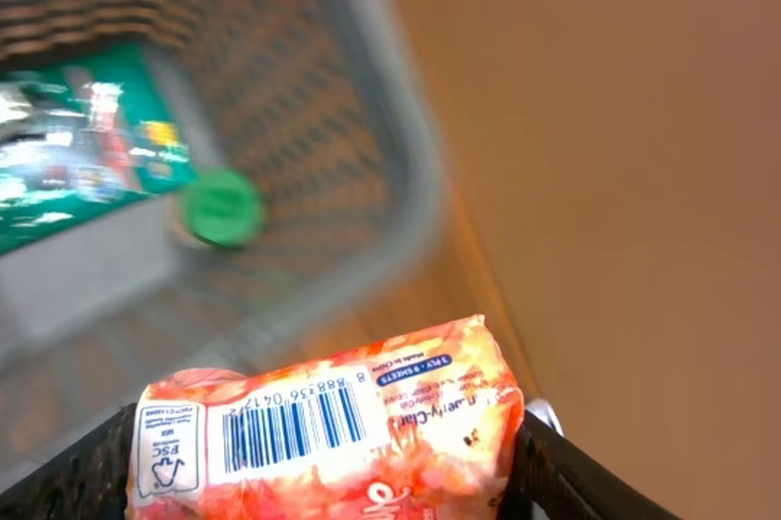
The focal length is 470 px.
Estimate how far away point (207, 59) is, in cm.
41.2
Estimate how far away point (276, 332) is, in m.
0.25
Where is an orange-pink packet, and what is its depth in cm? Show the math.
Location: (363, 434)
Opposite edges: (136, 418), (521, 418)
Span in the image = 521 - 136 = 385 px
True span ≈ 6.8 cm
Depth = focal length * true span / span in the image = 470 * 6.8 / 385 = 8.3 cm
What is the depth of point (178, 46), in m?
0.43
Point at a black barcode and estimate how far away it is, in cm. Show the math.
Location: (274, 434)
Opposite edges: (225, 445), (359, 414)
Span in the image = sqrt((359 - 225)^2 + (445 - 414)^2) = 138 px
True span ≈ 2.4 cm
Depth = focal length * true span / span in the image = 470 * 2.4 / 138 = 8.2 cm
